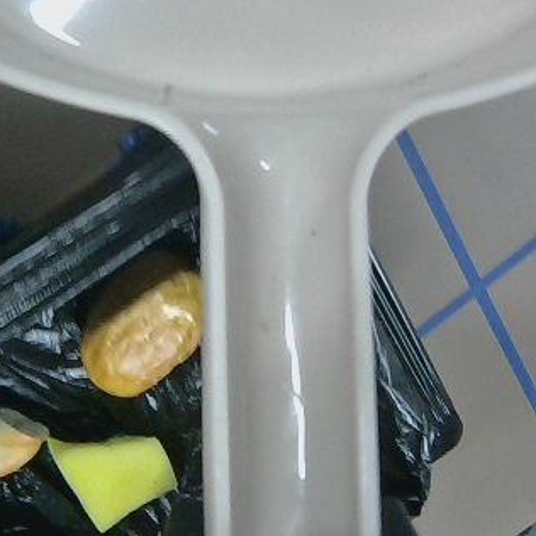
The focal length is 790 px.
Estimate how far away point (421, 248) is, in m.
0.550
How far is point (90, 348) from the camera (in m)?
0.432
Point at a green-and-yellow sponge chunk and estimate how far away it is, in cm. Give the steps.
Position in the image: (114, 475)
Edges: (71, 489), (153, 438)
Size in the image = sqrt((153 - 71)^2 + (489 - 438)^2) = 97 px
Physical size ≈ 5.5 cm
Distance = focal length * physical size / size in the image = 790 * 5.5 / 97 = 44.8 cm
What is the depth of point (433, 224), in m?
0.547
